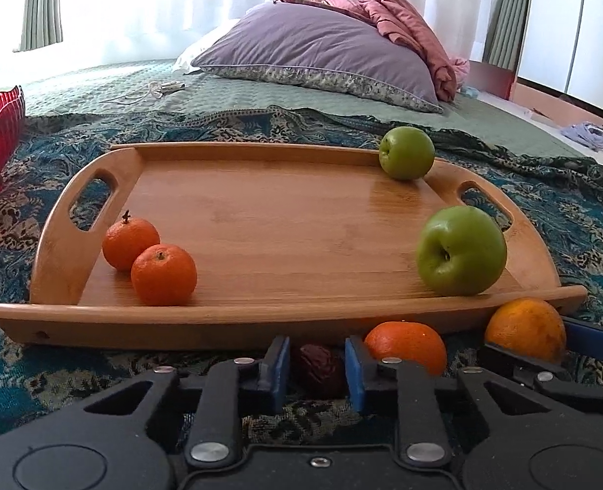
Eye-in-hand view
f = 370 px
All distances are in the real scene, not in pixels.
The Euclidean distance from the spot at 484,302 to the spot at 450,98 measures 1.023 metres.
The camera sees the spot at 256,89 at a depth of 0.826 metres.
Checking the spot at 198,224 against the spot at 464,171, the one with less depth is the spot at 198,224.
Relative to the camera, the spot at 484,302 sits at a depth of 0.188 metres.
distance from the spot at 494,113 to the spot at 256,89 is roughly 0.719 metres
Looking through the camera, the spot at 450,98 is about 1.013 metres away.
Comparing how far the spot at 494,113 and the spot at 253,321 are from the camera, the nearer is the spot at 253,321.
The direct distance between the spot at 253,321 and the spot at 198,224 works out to 0.122 metres.
